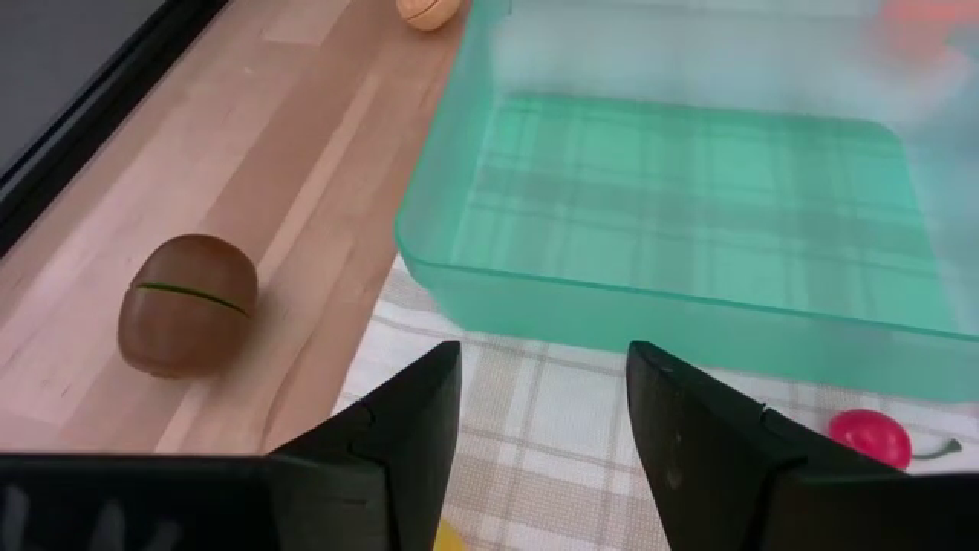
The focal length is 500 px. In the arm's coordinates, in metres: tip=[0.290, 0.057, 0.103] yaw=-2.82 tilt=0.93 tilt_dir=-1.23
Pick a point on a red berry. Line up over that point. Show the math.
Red berry: at (865, 429)
Where the gripper would land: (529, 475)
Offset right in the picture ≈ 0.134 m
Offset up in the picture ≈ 0.012 m
Picture right, in the arm's axes = (cos(yaw), sin(yaw)) = (cos(-2.82), sin(-2.82)) = (-0.949, -0.316)
Picture up, in the arm's axes = (-sin(yaw), cos(yaw)) = (0.316, -0.949)
Move = offset right × picture right + offset up × picture up = 0.134 × (-0.949, -0.316) + 0.012 × (0.316, -0.949) = (-0.123, -0.054) m
Goal = tip + move = (0.290, 0.057) + (-0.123, -0.054) = (0.167, 0.003) m
Length of the move = √((-0.123)² + (-0.054)²) = 0.134 m
Lined up to begin with (within 0.02 m)? 0.134 ≥ 0.02, so no
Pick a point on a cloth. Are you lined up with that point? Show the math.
Cloth: at (548, 489)
Where the gripper would land: (529, 475)
Offset right in the picture ≈ 0.008 m
Offset up in the picture ≈ -0.006 m
Picture right, in the arm's axes = (cos(yaw), sin(yaw)) = (cos(-2.82), sin(-2.82)) = (-0.949, -0.316)
Picture up, in the arm's axes = (-sin(yaw), cos(yaw)) = (0.316, -0.949)
Move = offset right × picture right + offset up × picture up = 0.008 × (-0.949, -0.316) + (-0.006) × (0.316, -0.949) = (-0.009, 0.003) m
Goal = tip + move = (0.290, 0.057) + (-0.009, 0.003) = (0.281, 0.060) m
Length of the move = √((-0.009)² + 0.003²) = 0.009 m
Lined up (within 0.02 m)? 0.009 < 0.02, so yes
